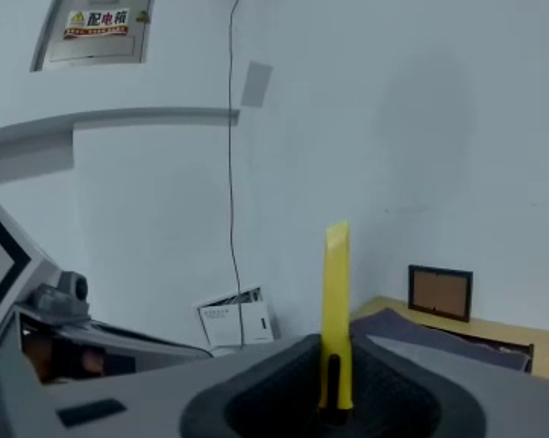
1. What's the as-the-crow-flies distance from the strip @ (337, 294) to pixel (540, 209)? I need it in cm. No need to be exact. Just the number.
41
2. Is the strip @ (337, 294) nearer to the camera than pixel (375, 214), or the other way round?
strip @ (337, 294)
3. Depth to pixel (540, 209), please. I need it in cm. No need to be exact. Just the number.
21
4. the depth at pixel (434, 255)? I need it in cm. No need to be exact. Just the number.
41
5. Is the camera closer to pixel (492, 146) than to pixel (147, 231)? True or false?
True
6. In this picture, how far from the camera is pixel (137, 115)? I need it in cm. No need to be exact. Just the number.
84
